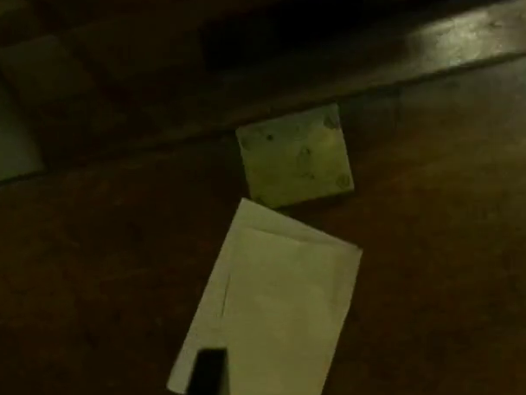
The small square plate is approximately 0.076 m in width.
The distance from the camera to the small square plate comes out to 0.464 m.
